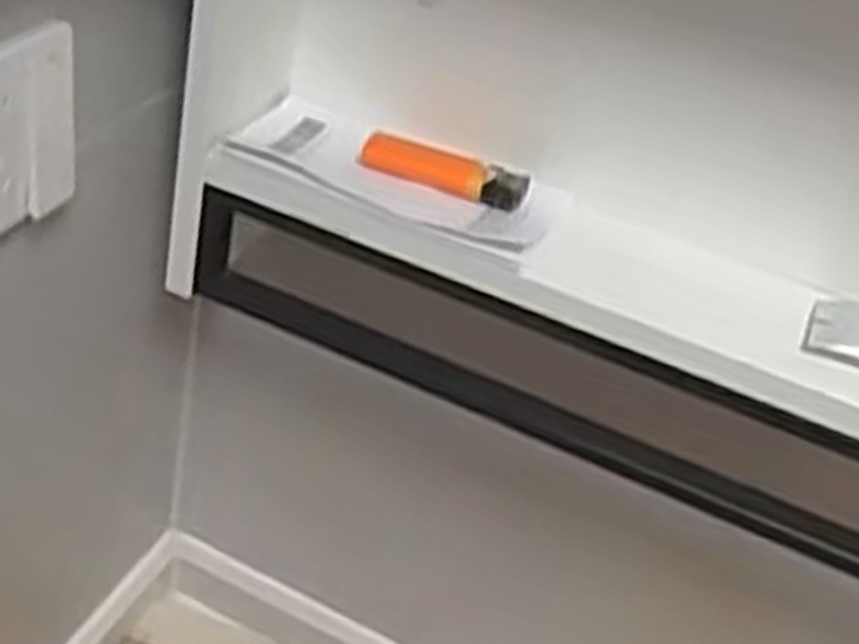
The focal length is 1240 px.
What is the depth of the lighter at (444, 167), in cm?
60.6
